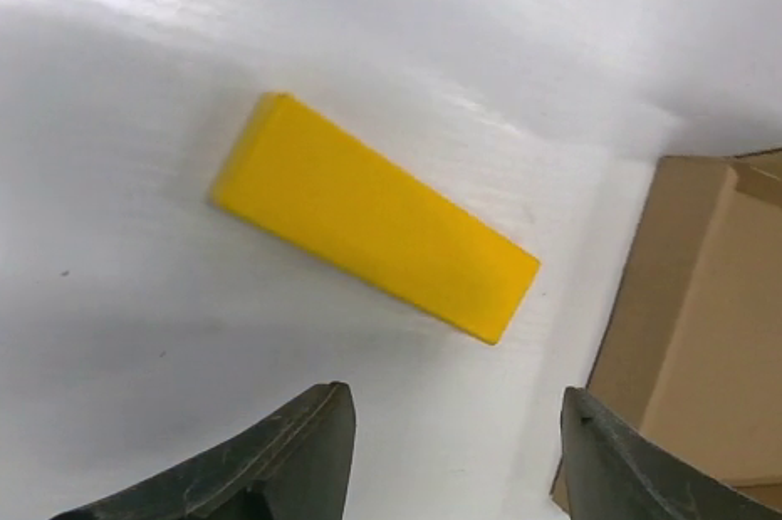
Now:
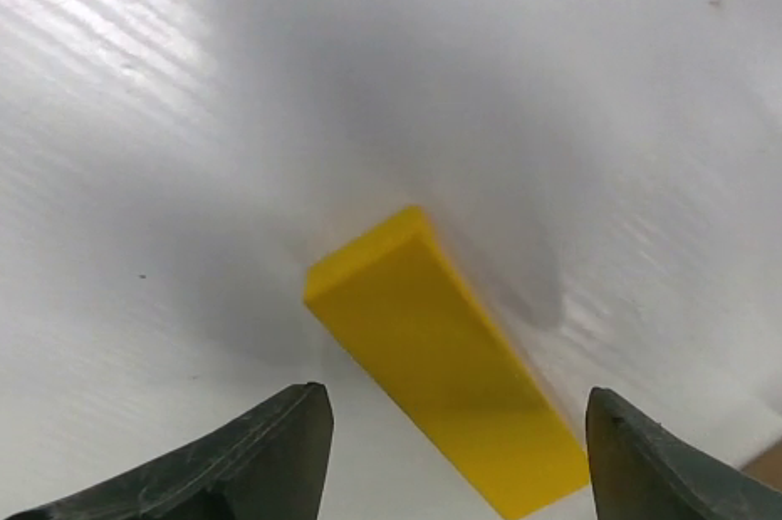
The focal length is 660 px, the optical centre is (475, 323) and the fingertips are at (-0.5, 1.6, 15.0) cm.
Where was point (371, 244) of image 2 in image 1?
[253, 135]
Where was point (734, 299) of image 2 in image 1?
[555, 69]
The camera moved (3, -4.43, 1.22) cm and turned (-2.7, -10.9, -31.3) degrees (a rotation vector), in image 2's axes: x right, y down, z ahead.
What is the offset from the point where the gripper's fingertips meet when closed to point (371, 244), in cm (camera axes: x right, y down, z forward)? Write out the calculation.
Match in image 1: (253, 135)
Lens distortion: small
Corrected for the turn = (253, 135) rotated by (2.7, 10.9, 31.3) degrees = (512, 54)
Parallax in y = 54 − 244 = -190 px
Pixels from centre = 54 − 323 = -269 px
Depth = (focal length × move down − pixels from centre × move ahead) / parallax = (660 × (-4.43) − (-269) × 1.22) / (-190) = (-2923.8 − (-328.18)) / (-190) = -2595.62 / (-190) = 13.7 cm
Right of the camera = (x − centre x) × depth / focal length = (371 − 475) × 13.7 / 660 = -2.2 cm
Down from the camera = (y − centre y) × depth / focal length = (244 − 323) × 13.7 / 660 = -1.6 cm
Offset = (right, down, depth) − fingertips = (-2.2, -1.6, 13.7) − (-0.5, 1.6, 15.0) = (-1.7, -3.2, -1.3) cm
Between the fingers? no
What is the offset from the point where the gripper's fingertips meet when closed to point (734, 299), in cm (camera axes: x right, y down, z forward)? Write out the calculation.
Match in image 1: (555, 69)
Lens distortion: small
Corrected for the turn = (555, 69) rotated by (2.7, 10.9, 31.3) degrees = (825, 138)
Parallax in y = 138 − 299 = -161 px
Pixels from centre = 138 − 323 = -185 px
Depth = (focal length × move down − pixels from centre × move ahead) / parallax = (660 × (-4.43) − (-185) × 1.22) / (-161) = (-2923.8 − (-225.7)) / (-161) = -2698.1 / (-161) = 16.8 cm
Right of the camera = (x − centre x) × depth / focal length = (734 − 475) × 16.8 / 660 = 6.6 cm
Down from the camera = (y − centre y) × depth / focal length = (299 − 323) × 16.8 / 660 = -0.6 cm
Offset = (right, down, depth) − fingertips = (6.6, -0.6, 16.8) − (-0.5, 1.6, 15.0) = (7.1, -2.2, 1.8) cm
Between the fingers? no
